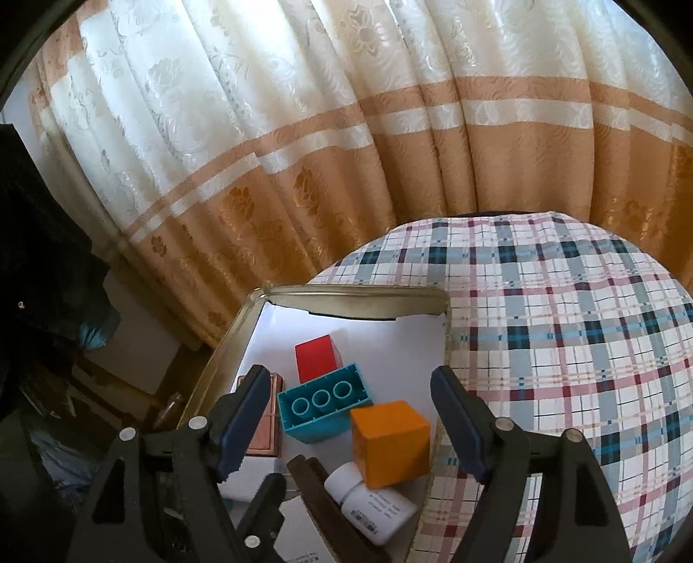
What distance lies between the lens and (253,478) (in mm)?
155

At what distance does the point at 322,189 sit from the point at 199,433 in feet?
1.49

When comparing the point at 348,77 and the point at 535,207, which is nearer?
the point at 348,77

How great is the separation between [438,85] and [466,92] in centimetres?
3.6

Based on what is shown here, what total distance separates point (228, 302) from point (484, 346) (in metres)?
0.84

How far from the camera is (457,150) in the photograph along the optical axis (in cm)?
29.6

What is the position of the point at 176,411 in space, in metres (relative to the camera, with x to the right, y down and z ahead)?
(-0.626, 0.410, 0.753)

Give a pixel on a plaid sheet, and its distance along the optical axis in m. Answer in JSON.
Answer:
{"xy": [563, 346], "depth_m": 0.171}

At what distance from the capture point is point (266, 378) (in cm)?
10.2

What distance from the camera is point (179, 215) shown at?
1.717 ft

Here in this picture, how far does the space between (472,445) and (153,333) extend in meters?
1.43

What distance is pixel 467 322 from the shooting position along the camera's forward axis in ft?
0.74

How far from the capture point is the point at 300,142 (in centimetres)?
38.5

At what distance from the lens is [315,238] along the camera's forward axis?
17.96 inches

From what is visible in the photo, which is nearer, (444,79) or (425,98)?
(444,79)

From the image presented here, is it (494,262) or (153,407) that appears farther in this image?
(153,407)

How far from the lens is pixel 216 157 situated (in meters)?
0.42

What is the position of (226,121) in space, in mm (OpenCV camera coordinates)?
(-241, -348, 398)

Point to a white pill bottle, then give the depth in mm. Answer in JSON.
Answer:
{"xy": [372, 507], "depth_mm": 115}
